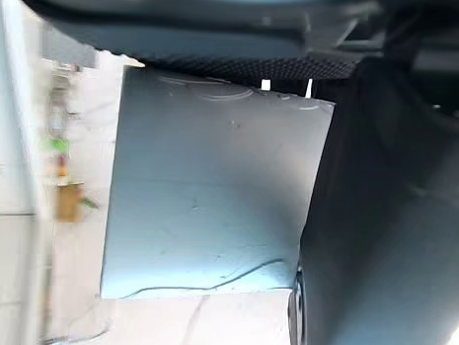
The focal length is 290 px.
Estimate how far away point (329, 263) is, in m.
0.062
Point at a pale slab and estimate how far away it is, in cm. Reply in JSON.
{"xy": [211, 184], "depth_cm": 8.0}
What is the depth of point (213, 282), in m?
0.079
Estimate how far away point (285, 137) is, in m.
0.086
